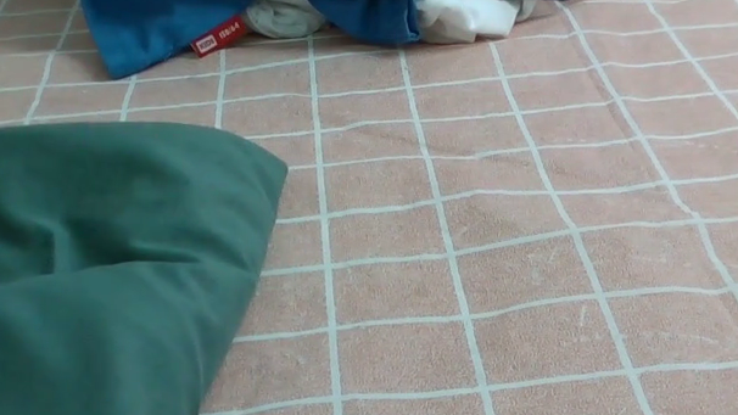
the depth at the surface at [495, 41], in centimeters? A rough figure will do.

About 61 cm.

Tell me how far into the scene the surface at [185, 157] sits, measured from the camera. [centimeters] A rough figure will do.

Looks like 41 cm.

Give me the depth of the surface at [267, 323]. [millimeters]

Looks like 396 mm.

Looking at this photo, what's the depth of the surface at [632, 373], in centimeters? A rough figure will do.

It's 36 cm away.

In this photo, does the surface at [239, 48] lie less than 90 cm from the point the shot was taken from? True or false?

True

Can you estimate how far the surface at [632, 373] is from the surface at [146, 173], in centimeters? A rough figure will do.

Somewhere around 19 cm.

